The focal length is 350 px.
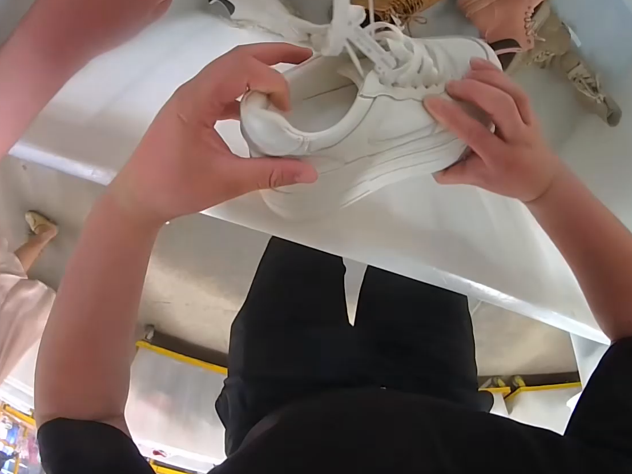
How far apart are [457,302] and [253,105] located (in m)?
0.48

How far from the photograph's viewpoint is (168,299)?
6.201 ft

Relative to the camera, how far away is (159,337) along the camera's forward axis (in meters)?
2.12

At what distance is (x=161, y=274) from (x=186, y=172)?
174.5 centimetres

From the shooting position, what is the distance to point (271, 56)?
0.22 m

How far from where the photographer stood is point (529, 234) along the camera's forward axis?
0.51m

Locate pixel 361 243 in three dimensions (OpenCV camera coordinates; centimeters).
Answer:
(5.3, 0.8, 40.4)

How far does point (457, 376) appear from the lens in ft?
1.61

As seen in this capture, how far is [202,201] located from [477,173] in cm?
23.9

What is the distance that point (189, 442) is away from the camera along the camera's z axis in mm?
1916

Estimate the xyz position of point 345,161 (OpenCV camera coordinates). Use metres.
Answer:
(0.022, -0.055, 0.254)

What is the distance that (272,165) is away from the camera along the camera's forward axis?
221mm

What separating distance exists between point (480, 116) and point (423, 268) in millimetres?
210

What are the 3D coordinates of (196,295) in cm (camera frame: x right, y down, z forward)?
(-65.8, 31.7, 183.4)

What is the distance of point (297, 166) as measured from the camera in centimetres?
22.4

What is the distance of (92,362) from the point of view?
232 mm
